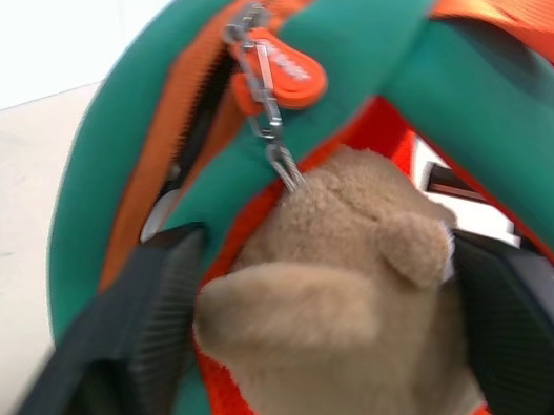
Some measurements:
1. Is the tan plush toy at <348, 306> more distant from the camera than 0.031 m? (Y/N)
Y
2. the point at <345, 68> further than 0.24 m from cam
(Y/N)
N
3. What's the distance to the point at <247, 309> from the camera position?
The point at <247, 309> sits 0.080 m from the camera.
